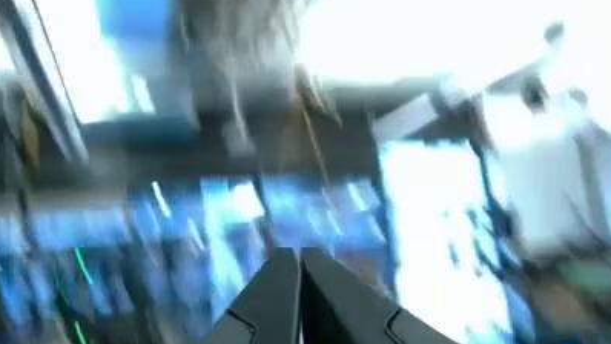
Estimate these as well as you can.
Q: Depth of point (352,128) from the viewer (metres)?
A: 4.0
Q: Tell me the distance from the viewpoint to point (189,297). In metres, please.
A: 3.3
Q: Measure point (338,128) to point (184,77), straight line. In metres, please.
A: 1.3
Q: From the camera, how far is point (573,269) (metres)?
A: 3.5
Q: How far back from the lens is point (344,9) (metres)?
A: 3.5
